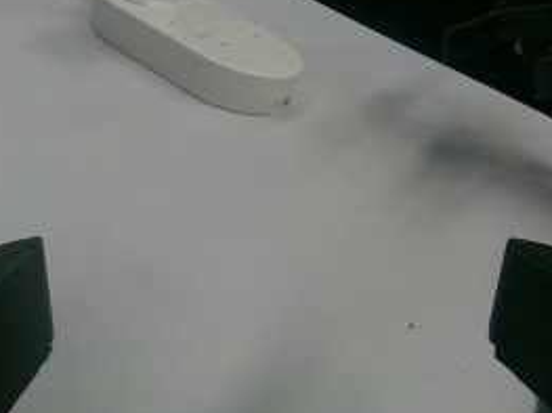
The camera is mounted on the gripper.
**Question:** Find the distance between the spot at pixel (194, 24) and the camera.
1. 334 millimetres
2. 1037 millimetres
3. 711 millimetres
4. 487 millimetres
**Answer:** 1.

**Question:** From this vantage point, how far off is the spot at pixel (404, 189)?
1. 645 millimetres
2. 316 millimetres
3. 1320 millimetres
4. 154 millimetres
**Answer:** 2.

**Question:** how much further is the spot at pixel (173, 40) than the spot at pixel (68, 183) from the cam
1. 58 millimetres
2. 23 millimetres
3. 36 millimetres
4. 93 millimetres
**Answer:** 4.

